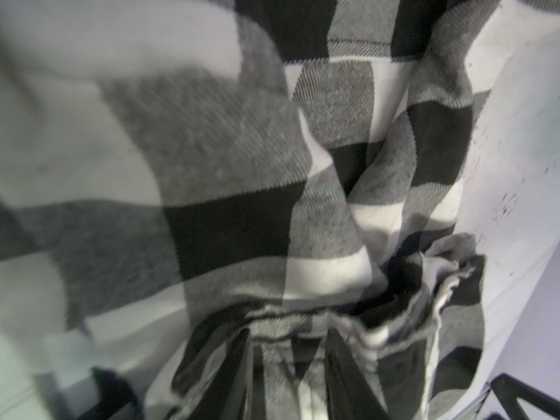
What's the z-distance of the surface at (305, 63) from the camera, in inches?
3.5in.
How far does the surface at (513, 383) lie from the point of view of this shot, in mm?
173mm.
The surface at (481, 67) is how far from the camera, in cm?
10.2cm.
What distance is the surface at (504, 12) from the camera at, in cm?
9.1cm.
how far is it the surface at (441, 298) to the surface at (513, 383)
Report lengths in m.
0.131m.
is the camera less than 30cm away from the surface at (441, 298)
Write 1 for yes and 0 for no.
1
